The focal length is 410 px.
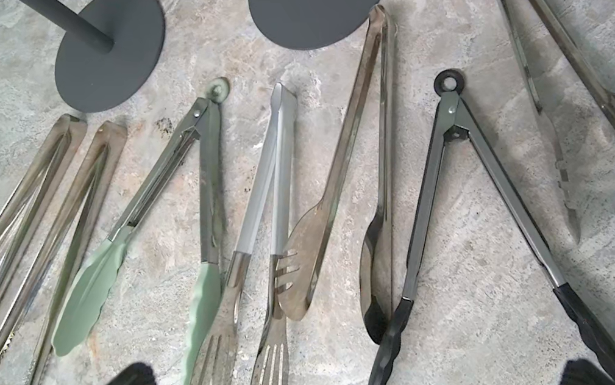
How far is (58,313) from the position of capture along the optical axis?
402 millimetres

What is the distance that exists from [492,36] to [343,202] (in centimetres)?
17.3

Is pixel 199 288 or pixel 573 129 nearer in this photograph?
pixel 573 129

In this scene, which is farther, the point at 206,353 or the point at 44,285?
the point at 44,285

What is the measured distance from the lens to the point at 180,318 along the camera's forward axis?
36.3 centimetres

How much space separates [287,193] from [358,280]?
3.47 inches

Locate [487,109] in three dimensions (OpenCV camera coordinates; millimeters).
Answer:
(140, -60, 300)

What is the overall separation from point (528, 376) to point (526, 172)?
0.411 feet

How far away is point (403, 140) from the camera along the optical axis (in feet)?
1.050

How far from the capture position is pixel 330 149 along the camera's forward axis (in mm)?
341

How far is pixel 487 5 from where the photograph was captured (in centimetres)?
31.3

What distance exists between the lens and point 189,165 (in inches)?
15.35

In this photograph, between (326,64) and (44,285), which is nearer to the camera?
(326,64)

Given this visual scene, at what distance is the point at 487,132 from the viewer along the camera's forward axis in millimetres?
298

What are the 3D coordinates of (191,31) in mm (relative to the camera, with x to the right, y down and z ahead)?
(-117, -155, 422)

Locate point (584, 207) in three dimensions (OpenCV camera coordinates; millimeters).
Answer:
(189, 9, 264)

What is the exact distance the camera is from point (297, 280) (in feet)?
1.056

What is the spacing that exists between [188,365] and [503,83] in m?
0.307

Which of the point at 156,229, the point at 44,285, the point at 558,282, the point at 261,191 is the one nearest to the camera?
the point at 558,282

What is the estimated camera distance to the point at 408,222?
0.308 meters

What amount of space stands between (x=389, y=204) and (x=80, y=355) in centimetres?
29.5

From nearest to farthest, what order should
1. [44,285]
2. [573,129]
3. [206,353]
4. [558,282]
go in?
1. [558,282]
2. [573,129]
3. [206,353]
4. [44,285]

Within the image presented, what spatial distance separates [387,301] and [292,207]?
10.5cm
